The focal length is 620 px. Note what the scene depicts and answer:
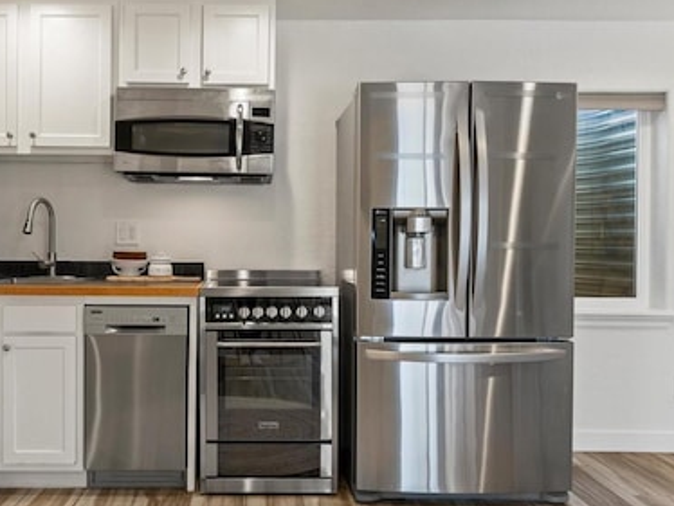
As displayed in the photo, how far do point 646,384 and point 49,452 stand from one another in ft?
10.4

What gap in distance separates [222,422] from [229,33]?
187cm

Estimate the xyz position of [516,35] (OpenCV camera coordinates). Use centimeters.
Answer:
(97, -121, 363)

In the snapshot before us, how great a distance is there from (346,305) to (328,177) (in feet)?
2.82

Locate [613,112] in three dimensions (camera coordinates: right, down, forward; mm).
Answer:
(1561, -809, 3833)

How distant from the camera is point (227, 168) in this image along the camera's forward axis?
3.02 meters

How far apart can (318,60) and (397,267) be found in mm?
1392

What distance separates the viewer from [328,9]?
10.8ft

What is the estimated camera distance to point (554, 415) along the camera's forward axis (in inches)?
113

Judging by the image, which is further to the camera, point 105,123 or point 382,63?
point 382,63

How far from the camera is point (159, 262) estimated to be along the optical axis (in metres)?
3.22

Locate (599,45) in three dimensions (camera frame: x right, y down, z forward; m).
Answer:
(1.43, -1.15, 3.68)

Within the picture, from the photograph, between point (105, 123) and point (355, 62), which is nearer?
point (105, 123)

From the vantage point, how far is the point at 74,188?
10.8 feet

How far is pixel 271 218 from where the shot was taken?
3.46 metres

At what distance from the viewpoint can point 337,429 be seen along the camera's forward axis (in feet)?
9.60

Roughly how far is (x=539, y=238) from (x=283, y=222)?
1.33m

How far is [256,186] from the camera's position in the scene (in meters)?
3.43

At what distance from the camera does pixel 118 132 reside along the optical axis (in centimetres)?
293

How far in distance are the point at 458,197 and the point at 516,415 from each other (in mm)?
978

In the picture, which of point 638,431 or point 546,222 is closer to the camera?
point 546,222
